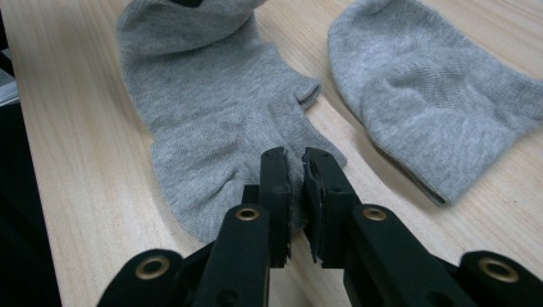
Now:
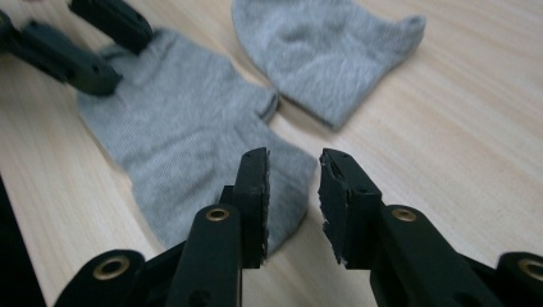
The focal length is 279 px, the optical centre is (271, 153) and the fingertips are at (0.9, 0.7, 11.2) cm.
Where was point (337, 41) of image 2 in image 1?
[455, 92]
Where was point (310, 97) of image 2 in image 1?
[421, 163]
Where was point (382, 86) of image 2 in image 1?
[513, 153]
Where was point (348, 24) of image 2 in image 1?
[471, 73]
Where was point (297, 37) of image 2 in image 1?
[407, 81]
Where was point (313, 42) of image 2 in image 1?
[425, 90]
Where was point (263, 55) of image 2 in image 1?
[359, 95]
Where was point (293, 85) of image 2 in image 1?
[400, 142]
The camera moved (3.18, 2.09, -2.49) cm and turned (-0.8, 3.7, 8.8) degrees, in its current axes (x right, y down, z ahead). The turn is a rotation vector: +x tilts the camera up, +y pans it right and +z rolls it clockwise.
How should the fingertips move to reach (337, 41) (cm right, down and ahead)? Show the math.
Same point in image 1: (455, 92)
Lens distortion: small
Corrected for the turn = (455, 92) rotated by (0.8, -3.7, -8.8) degrees = (420, 65)
Disparity in x = 420 - 337 = 83 px
Pixels from centre = 420 - 271 = 149 px
Depth = (focal length * move right - pixels from centre * move ahead) / disparity = (279 * 3.18 - 149 * (-2.49)) / 83 = (887.22 - (-371.01)) / 83 = 1258.23 / 83 = 15.2 cm
Right of the camera = (x - centre x) * depth / focal length = (337 - 271) * 15.2 / 279 = 3.6 cm
Down from the camera = (y - centre y) * depth / focal length = (41 - 153) * 15.2 / 279 = -6.1 cm
From the fingertips = (right, down, depth) - fingertips = (3.6, -6.1, 15.2) - (0.9, 0.7, 11.2) = (2.7, -6.8, 4.0) cm
Between the fingers? no
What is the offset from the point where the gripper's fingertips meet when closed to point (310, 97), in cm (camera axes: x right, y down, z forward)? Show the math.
Same point in image 1: (421, 163)
Lens distortion: small
Corrected for the turn = (421, 163) rotated by (0.8, -3.7, -8.8) degrees = (398, 138)
Disparity in x = 398 - 310 = 88 px
Pixels from centre = 398 - 271 = 127 px
Depth = (focal length * move right - pixels from centre * move ahead) / disparity = (279 * 3.18 - 127 * (-2.49)) / 88 = (887.22 - (-316.23)) / 88 = 1203.45 / 88 = 13.7 cm
Right of the camera = (x - centre x) * depth / focal length = (310 - 271) * 13.7 / 279 = 1.9 cm
Down from the camera = (y - centre y) * depth / focal length = (97 - 153) * 13.7 / 279 = -2.7 cm
From the fingertips = (right, down, depth) - fingertips = (1.9, -2.7, 13.7) - (0.9, 0.7, 11.2) = (1.0, -3.4, 2.5) cm
Between the fingers? no
